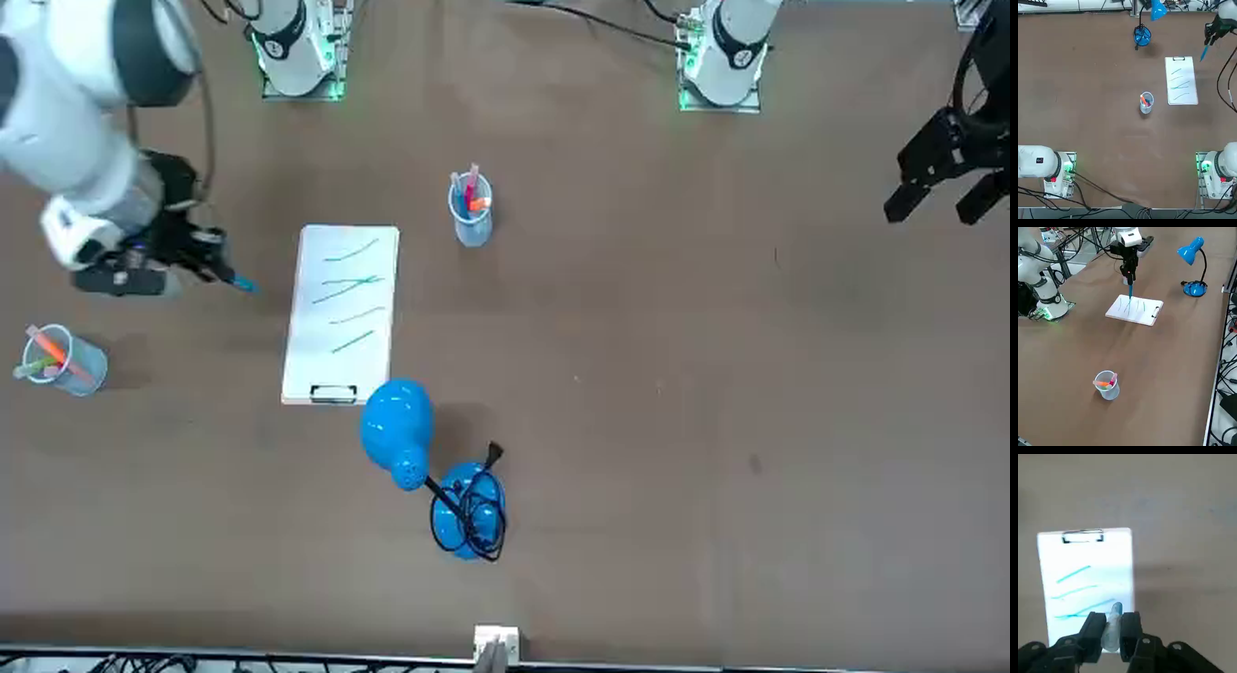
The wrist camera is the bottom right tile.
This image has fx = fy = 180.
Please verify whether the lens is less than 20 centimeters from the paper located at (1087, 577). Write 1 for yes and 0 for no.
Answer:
0
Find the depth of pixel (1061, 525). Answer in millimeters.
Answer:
410 millimeters
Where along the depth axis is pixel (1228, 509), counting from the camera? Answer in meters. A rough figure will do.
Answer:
0.40 meters
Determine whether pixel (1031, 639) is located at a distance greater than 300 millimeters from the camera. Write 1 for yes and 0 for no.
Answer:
1
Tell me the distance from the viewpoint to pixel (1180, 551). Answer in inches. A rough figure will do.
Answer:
16 inches
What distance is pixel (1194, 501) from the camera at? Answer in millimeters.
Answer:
397 millimeters
